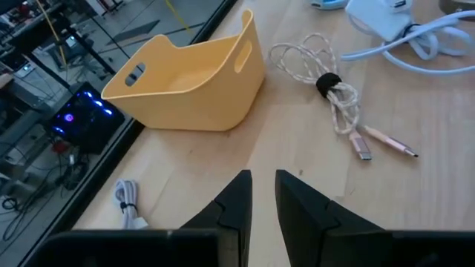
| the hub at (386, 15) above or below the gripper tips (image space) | above |
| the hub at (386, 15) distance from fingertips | 23.0 centimetres |
